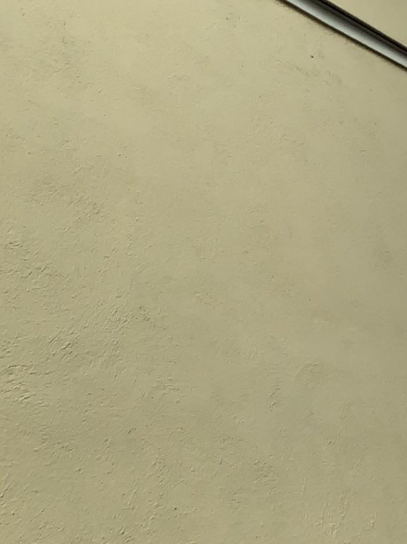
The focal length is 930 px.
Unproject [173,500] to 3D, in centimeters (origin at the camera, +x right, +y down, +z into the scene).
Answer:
(-9, 67, 275)

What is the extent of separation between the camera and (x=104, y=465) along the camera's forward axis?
2.63 metres

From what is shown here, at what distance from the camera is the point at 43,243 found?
2.82 metres

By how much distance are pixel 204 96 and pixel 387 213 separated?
1.13m

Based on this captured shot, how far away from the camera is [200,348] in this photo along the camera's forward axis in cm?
310

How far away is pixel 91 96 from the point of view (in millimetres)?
3247

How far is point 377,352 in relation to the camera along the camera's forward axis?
3774mm

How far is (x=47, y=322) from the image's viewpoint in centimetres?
271

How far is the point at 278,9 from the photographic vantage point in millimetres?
4467

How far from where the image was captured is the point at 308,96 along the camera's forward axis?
14.1ft

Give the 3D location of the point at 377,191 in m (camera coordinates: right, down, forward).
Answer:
(0.82, -0.38, 4.34)

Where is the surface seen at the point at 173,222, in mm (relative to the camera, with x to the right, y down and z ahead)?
(-103, -174, 3267)

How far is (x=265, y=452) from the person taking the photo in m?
3.10
